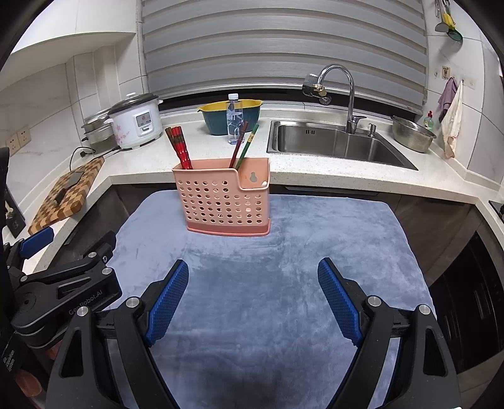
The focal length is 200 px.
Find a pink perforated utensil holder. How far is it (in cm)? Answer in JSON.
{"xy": [223, 200], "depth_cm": 35.7}
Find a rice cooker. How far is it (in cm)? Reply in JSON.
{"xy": [135, 117], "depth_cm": 63.8}
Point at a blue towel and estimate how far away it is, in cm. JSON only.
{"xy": [254, 337], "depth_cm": 23.4}
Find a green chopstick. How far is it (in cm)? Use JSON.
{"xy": [242, 156], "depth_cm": 35.7}
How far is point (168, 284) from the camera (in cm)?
9.1
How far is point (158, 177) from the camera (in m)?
0.543
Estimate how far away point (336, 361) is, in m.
0.190
